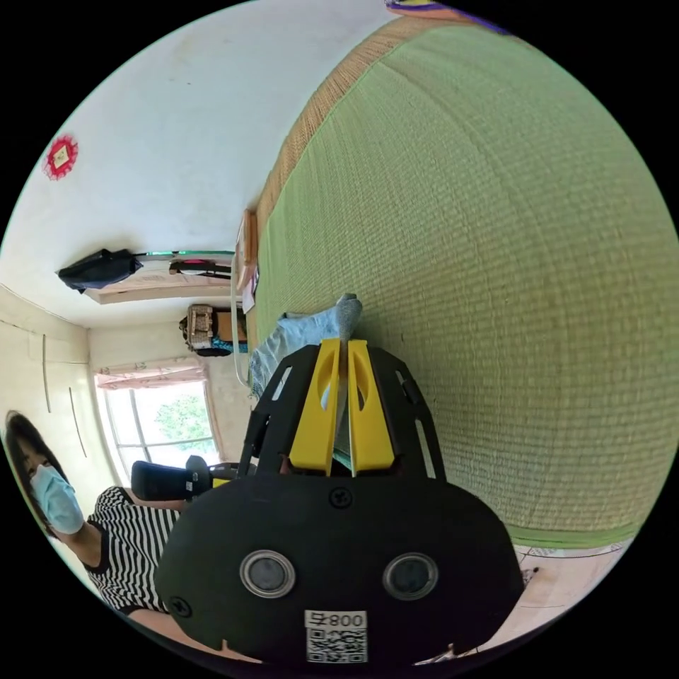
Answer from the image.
1. How far off is the spot at pixel <196, 369> from whoever took this picture?
a. 2.39 m b. 1.19 m c. 1.69 m d. 0.84 m
a
2. What's the as-the-crow-flies distance from the spot at pixel <196, 369> to the spot at pixel <363, 334>?
a. 5.28 m b. 9.16 m c. 3.05 m d. 15.89 m
c
3. How far would I have to move to get from the spot at pixel <254, 203> to the spot at pixel <374, 188> in a straight line?
a. 0.89 m b. 0.51 m
a
4. What's the range from the camera to the spot at pixel <469, 442>?
a. 0.06 m b. 0.22 m c. 0.09 m d. 0.14 m
d
5. For the log: distance between the spot at pixel <298, 435> and the spot at pixel <172, 352>?
a. 3.25 m b. 6.77 m
a
6. Which of the spot at pixel <254, 203> or the spot at pixel <298, 435> is the shorter distance from the camera?
a. the spot at pixel <254, 203> b. the spot at pixel <298, 435>
b
7. How far back from the lens is the spot at pixel <172, 352>?
a. 2.22 m b. 1.10 m c. 0.54 m d. 4.49 m
a
8. I want to know how far the spot at pixel <374, 188> is from the camera.
a. 0.14 m b. 0.21 m c. 0.49 m d. 0.32 m
b
